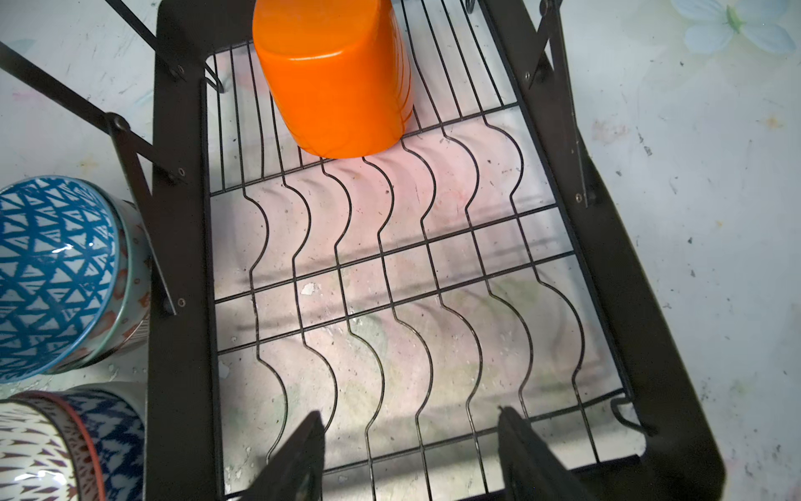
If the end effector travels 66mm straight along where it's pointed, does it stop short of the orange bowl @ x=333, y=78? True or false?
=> True
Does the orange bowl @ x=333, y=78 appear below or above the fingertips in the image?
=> Above
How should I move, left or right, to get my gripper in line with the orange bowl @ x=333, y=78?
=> left
